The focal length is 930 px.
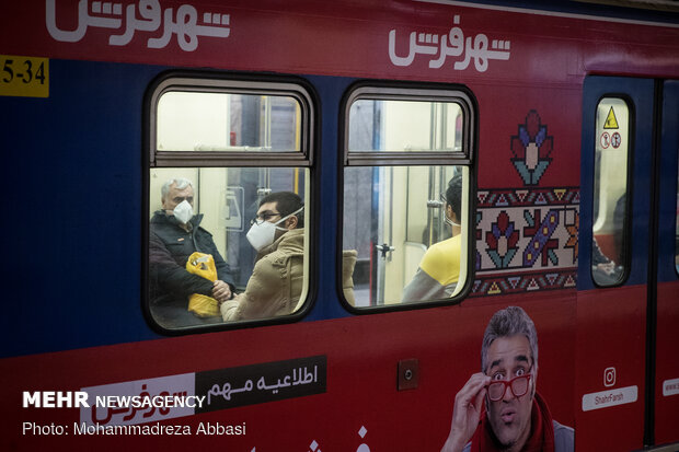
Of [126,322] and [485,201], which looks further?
[485,201]

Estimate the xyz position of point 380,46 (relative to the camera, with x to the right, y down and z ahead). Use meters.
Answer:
(0.18, -0.80, 4.16)

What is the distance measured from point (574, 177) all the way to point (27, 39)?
2.89 m

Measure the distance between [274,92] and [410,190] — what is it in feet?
2.92

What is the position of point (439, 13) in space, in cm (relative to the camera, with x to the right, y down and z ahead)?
(47, -99, 433)

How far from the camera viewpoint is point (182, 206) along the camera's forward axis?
12.2 feet

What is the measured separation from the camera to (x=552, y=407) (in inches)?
194

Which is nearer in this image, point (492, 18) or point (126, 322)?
point (126, 322)

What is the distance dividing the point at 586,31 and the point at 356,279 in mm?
1905

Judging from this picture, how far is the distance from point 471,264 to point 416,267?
10.9 inches

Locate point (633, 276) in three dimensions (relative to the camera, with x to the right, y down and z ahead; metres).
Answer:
(1.69, 0.29, 5.35)

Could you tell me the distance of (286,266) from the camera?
404cm

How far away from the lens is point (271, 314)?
13.0 feet

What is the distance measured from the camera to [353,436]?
4199 millimetres

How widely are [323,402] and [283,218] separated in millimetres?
829

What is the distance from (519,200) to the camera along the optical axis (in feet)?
15.3

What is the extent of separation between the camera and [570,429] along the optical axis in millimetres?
5008

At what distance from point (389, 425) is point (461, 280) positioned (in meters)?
0.78

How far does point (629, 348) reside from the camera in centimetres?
531

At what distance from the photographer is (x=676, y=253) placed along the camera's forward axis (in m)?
5.55
